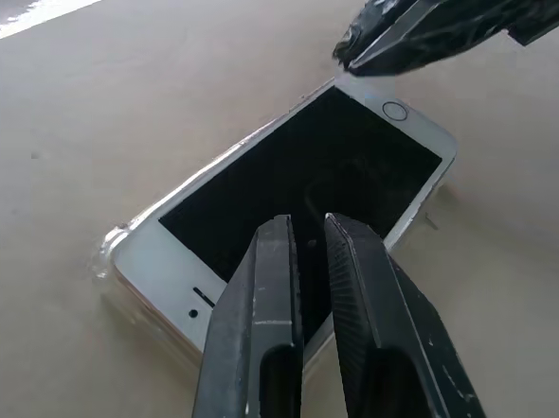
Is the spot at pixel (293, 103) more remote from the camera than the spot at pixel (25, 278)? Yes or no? Yes
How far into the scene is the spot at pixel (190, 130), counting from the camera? 13.4 cm
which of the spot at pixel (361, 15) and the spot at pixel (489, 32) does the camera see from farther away The spot at pixel (361, 15)
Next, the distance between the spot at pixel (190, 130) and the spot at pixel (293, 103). 4.7 cm
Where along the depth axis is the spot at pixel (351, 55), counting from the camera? 13.8 cm
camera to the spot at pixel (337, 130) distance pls 14.7 cm
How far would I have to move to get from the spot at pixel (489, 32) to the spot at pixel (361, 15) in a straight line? 4.6 cm
